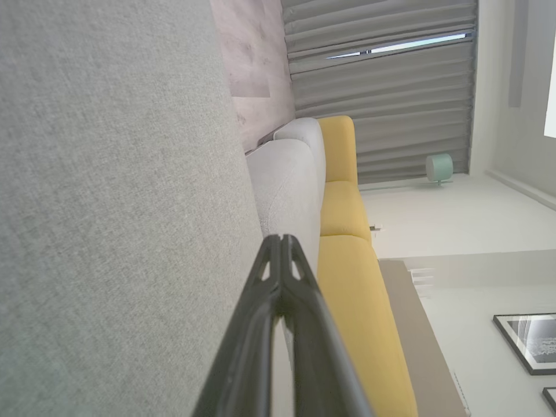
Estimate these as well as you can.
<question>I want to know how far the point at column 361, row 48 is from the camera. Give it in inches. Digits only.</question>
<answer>126.6</answer>
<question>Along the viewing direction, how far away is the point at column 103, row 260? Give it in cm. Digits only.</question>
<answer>13.5</answer>
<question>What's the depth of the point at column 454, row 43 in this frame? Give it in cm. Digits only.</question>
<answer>305.1</answer>
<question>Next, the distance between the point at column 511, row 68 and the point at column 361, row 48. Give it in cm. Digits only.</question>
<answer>155.8</answer>
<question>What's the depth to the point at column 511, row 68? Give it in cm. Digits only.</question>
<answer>289.7</answer>
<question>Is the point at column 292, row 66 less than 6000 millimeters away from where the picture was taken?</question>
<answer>Yep.</answer>
